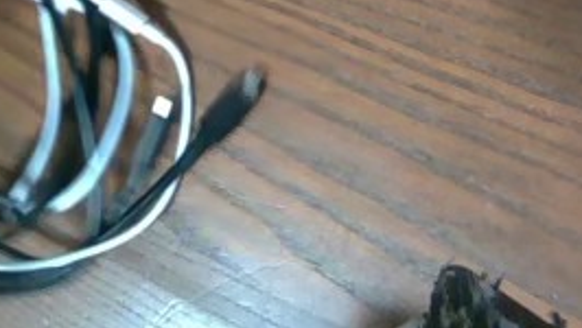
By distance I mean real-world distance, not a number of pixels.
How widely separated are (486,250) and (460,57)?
5.9cm

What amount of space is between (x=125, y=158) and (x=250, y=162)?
0.159ft

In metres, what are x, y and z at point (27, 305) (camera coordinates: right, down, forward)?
(-0.103, 0.056, 0.272)

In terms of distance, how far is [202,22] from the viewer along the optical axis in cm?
25.0

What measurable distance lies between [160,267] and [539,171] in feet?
0.421

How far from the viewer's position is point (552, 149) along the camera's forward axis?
22.4cm

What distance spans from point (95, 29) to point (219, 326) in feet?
0.387

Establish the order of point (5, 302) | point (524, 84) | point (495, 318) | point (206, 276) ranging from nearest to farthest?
1. point (495, 318)
2. point (524, 84)
3. point (206, 276)
4. point (5, 302)

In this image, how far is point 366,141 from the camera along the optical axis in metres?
0.238

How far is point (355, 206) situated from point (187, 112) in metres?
0.067

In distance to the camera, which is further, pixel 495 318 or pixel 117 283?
pixel 117 283

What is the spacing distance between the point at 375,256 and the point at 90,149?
10.9 centimetres

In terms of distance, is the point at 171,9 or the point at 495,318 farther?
the point at 171,9

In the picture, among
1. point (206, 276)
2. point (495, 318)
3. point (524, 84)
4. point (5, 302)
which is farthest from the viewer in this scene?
point (5, 302)

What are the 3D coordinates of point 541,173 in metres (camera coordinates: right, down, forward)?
(0.072, 0.002, 0.225)

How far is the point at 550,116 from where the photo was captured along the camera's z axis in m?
0.224

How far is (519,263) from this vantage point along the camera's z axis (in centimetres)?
22.8

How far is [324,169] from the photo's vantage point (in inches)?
9.49

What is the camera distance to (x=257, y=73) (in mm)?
246

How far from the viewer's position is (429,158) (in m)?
0.233

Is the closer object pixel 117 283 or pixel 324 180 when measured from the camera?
pixel 324 180

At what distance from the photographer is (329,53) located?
23.9 cm

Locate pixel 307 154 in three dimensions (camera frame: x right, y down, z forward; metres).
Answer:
(0.005, -0.004, 0.242)
